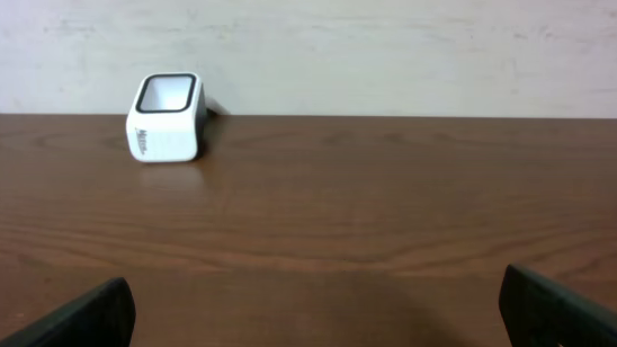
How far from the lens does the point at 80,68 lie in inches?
22.96

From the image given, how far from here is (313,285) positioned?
0.306m

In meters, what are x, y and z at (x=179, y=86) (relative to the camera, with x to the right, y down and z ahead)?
(-0.176, -0.119, 0.497)

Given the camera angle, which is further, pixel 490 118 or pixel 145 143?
pixel 490 118

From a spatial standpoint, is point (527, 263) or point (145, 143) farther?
point (145, 143)

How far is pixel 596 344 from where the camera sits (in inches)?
2.52

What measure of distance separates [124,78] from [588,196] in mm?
663

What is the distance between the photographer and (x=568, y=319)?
0.071 meters

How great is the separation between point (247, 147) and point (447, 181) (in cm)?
26.9

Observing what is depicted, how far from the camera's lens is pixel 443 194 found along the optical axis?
41.2cm

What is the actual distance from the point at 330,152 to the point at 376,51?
179 mm

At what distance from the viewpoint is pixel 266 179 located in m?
0.446

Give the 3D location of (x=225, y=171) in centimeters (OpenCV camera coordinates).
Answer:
(-10.5, -0.2, 46.3)

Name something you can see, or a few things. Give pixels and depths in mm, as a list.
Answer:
- scanner [163, 117]: 452 mm

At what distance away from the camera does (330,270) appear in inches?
12.56

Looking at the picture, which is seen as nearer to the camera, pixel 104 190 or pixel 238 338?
pixel 238 338

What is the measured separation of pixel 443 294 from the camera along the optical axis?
0.295 metres

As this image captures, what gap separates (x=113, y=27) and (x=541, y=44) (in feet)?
2.101
